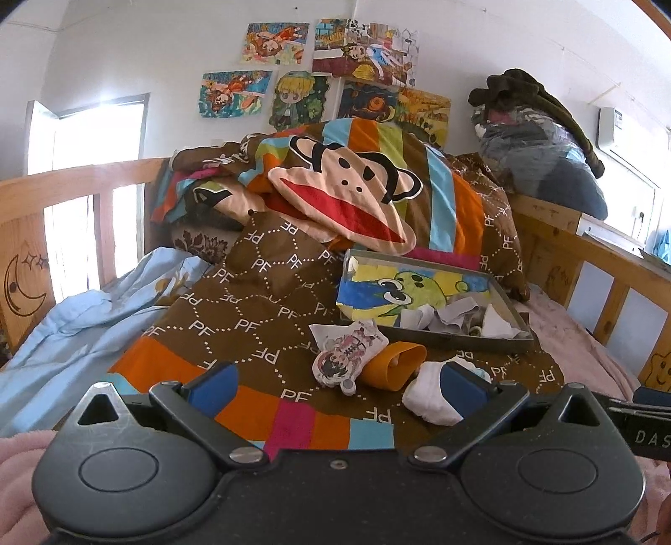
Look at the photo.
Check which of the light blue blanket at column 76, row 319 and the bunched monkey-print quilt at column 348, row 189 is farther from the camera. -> The bunched monkey-print quilt
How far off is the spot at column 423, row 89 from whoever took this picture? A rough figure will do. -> Around 1295 mm
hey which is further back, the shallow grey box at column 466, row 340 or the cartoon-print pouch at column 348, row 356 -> The shallow grey box
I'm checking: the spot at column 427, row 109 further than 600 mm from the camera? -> Yes
